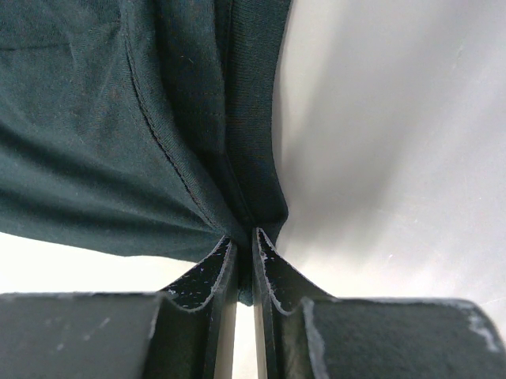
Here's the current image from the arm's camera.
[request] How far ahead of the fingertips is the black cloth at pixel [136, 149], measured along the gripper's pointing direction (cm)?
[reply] 2.2cm
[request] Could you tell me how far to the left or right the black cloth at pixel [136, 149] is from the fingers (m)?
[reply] Left 0.048m
